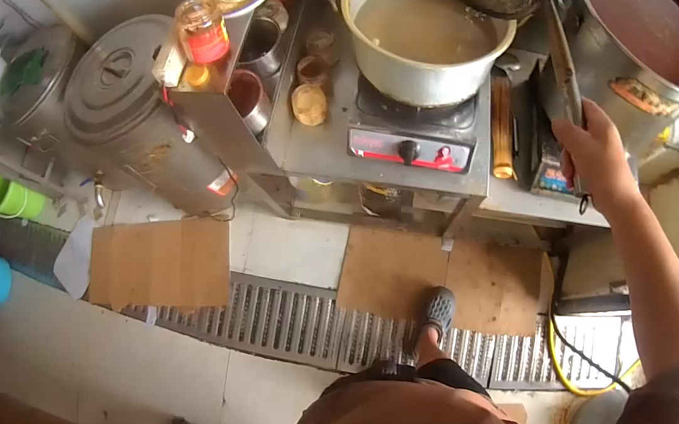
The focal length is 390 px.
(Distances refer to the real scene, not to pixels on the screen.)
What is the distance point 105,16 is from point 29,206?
1.391 metres

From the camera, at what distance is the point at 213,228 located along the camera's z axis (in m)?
1.521

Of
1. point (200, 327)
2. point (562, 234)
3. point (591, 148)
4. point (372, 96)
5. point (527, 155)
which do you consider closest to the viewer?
point (591, 148)

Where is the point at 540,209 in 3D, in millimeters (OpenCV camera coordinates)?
(529, -6, 922)

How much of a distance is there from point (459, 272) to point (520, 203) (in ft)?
1.621

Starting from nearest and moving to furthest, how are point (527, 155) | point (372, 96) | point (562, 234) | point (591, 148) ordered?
point (591, 148) → point (372, 96) → point (527, 155) → point (562, 234)

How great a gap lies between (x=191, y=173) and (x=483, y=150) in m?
0.828

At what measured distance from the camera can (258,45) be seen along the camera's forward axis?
85.7 centimetres

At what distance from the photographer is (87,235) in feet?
5.210

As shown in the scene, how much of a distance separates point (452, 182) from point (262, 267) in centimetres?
85.5

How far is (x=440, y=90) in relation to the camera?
0.688 m

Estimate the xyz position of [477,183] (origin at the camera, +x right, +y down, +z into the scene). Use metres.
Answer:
(0.317, -0.066, 0.852)

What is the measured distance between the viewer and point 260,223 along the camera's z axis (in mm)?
1506

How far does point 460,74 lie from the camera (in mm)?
658

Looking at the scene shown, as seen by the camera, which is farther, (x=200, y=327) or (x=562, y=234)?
(x=200, y=327)

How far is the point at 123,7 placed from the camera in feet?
3.190

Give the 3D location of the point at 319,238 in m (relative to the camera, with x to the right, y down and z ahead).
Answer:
(-0.074, 0.102, 1.461)

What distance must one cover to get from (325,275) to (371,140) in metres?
0.720

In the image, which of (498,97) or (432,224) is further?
(432,224)

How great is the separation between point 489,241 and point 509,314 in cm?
28.2

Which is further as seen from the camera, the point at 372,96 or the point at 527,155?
the point at 527,155

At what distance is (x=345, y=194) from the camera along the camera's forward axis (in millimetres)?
1476

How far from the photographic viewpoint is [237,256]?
148.8 cm
